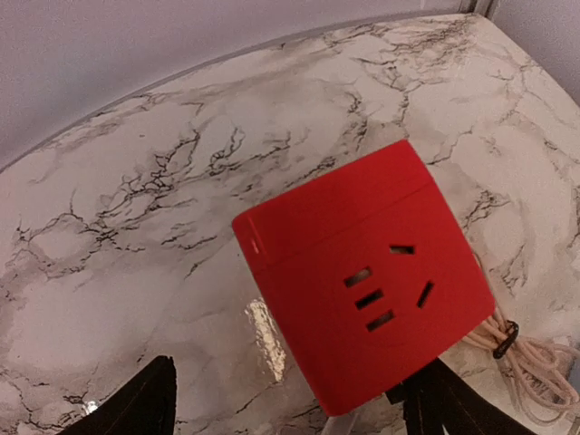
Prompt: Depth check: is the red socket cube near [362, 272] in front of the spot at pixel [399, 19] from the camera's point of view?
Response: Yes

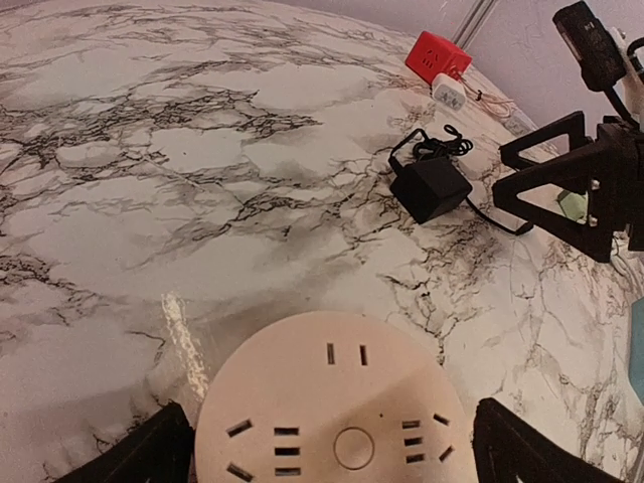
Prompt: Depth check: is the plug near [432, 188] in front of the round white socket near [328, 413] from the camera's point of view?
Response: No

